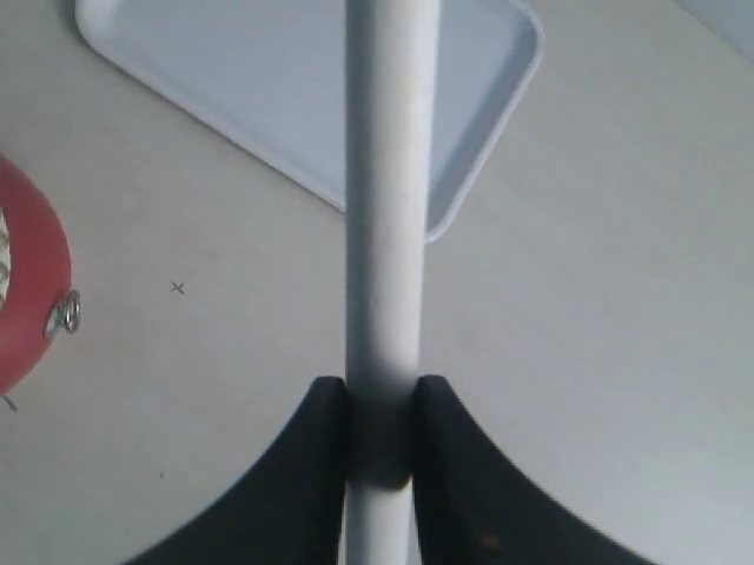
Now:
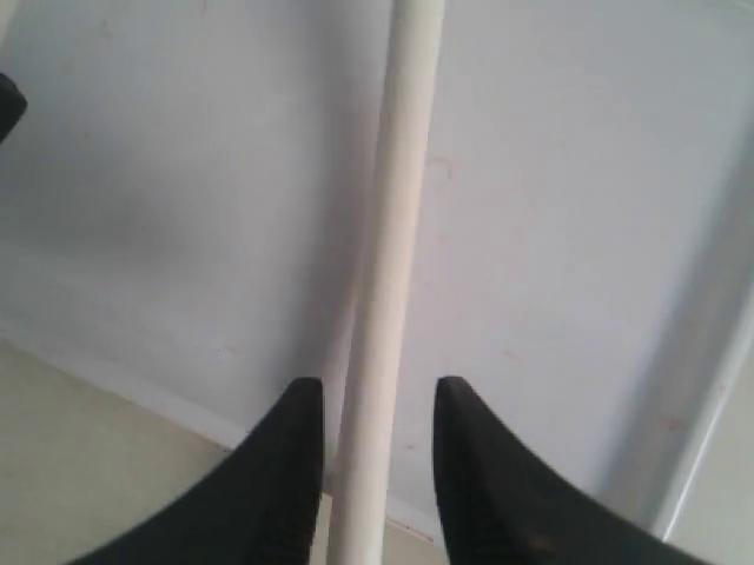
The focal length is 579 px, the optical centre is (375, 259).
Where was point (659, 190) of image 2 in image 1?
[473, 90]
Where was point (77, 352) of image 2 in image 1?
[184, 115]
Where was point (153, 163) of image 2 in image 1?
[234, 31]
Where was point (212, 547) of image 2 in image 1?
on the gripper
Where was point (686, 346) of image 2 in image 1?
[477, 163]
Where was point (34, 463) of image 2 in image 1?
[154, 166]
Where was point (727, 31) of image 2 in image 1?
[511, 25]
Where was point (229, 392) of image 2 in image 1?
[260, 147]
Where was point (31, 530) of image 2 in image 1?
[147, 199]
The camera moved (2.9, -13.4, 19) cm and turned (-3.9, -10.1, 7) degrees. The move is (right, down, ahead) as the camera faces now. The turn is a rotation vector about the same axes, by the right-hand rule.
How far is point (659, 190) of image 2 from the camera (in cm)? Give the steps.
Same point in image 1: (473, 90)
Lens distortion: small
Without the rotation = (473, 90) rotated by (3.9, 10.1, -7) degrees = (560, 20)
Shift in y = 20 - 190 = -170 px
Pixels from centre = 20 - 259 = -239 px
Depth = (focal length * move down - pixels from centre * move ahead) / shift = (579 * (-13.4) - (-239) * 19) / (-170) = (-7758.6 - (-4541)) / (-170) = -3217.6 / (-170) = 18.9 cm
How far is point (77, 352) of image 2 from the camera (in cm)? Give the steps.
Same point in image 1: (184, 115)
Lens distortion: small
Without the rotation = (184, 115) rotated by (3.9, 10.1, -7) degrees = (272, 97)
Shift in y = 97 - 352 = -255 px
Pixels from centre = 97 - 259 = -162 px
Depth = (focal length * move down - pixels from centre * move ahead) / shift = (579 * (-13.4) - (-162) * 19) / (-255) = (-7758.6 - (-3078)) / (-255) = -4680.6 / (-255) = 18.4 cm
